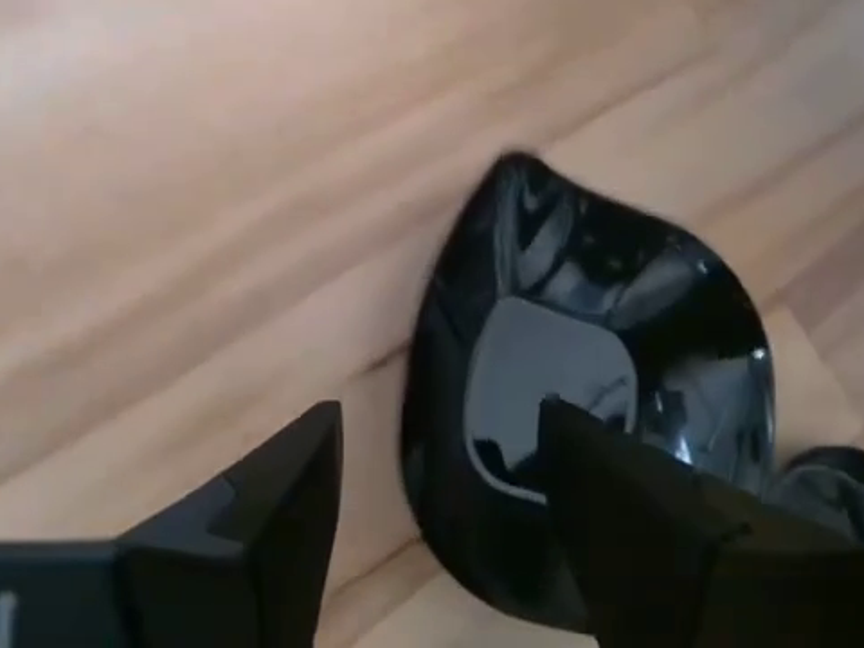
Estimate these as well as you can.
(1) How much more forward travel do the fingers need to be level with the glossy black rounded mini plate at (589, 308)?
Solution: 24 millimeters
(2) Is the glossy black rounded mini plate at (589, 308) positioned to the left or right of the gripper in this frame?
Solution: Right
